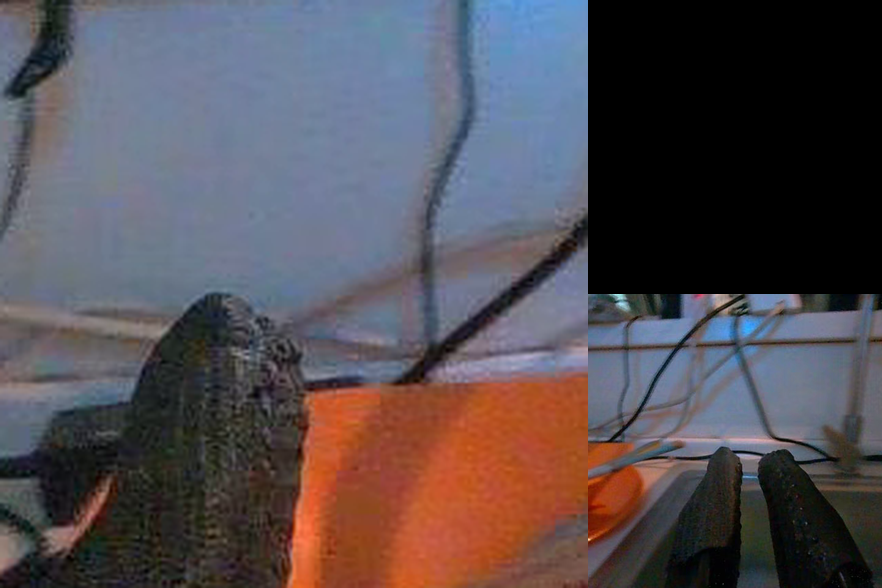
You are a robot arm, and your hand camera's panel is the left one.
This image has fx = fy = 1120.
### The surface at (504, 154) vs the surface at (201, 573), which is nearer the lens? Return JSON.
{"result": "surface at (201, 573)"}

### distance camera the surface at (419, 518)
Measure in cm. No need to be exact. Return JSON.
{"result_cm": 34}

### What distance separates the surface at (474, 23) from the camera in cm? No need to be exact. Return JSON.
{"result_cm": 43}

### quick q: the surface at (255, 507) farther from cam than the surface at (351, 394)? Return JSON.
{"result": false}

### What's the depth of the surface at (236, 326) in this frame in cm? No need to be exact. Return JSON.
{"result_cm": 10}

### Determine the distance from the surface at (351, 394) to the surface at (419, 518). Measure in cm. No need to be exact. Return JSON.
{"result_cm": 5}

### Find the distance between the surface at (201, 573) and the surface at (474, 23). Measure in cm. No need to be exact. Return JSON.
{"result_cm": 39}

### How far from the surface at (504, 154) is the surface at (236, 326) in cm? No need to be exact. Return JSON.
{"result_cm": 36}

